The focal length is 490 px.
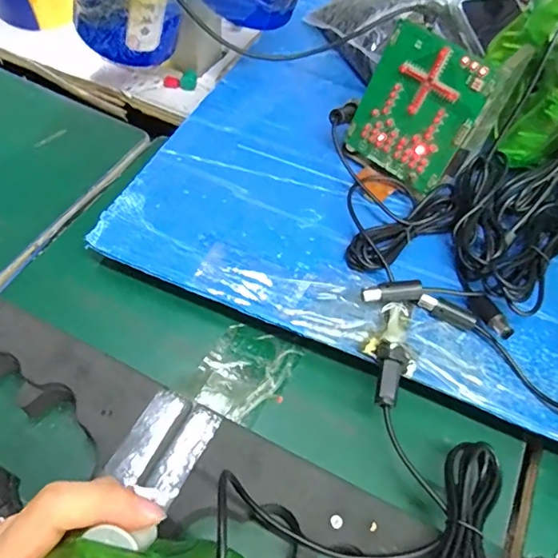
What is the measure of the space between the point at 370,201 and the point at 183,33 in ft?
0.887

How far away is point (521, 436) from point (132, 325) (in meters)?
0.293

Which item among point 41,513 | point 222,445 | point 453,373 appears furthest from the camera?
point 453,373

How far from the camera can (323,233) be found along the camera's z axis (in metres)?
0.390

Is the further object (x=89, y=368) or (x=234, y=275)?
(x=234, y=275)

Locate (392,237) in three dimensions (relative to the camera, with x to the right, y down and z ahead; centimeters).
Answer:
(8.7, -3.1, 37.5)

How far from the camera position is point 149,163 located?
42.3cm

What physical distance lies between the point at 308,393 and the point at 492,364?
0.421ft

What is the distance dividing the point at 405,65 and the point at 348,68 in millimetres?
168

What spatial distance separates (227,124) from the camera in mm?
453

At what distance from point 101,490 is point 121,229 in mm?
225

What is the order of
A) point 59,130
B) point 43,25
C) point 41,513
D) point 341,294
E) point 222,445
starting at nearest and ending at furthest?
point 41,513 → point 222,445 → point 341,294 → point 59,130 → point 43,25

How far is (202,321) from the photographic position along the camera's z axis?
1.251ft

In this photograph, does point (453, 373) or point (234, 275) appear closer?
point (453, 373)

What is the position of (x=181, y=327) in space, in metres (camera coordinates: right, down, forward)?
(-0.075, 0.037, 0.378)

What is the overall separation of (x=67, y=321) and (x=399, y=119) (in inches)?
11.80

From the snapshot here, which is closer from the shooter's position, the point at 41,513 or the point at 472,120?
the point at 41,513

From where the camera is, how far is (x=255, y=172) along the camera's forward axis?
42.3 centimetres

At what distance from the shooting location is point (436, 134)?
14.69 inches

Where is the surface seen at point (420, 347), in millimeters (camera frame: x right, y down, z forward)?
(95, 46, 328)

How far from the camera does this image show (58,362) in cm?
31.8

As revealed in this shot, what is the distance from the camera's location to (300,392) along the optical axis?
13.90 inches

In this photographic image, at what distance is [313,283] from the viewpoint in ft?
1.191
